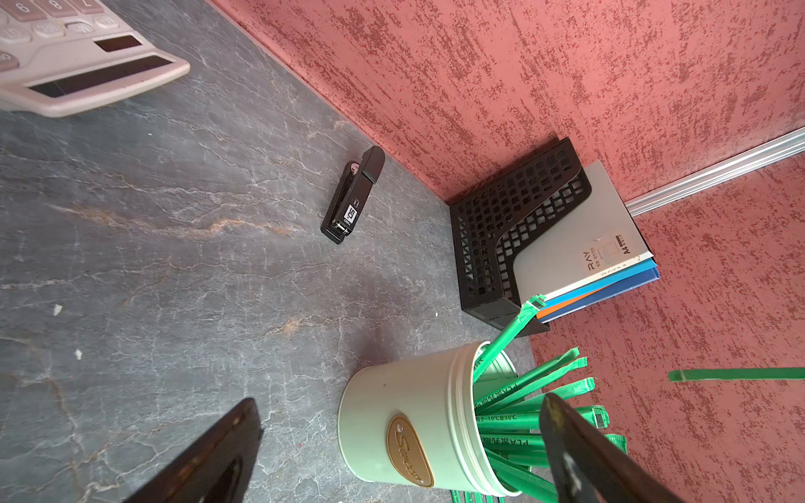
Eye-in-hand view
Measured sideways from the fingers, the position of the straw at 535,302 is 11.6 cm right.
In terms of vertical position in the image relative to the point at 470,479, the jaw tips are further up.
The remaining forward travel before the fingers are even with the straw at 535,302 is 13.4 cm.
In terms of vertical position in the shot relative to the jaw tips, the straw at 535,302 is further up.
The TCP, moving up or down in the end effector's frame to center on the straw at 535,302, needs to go 5.9 cm down.
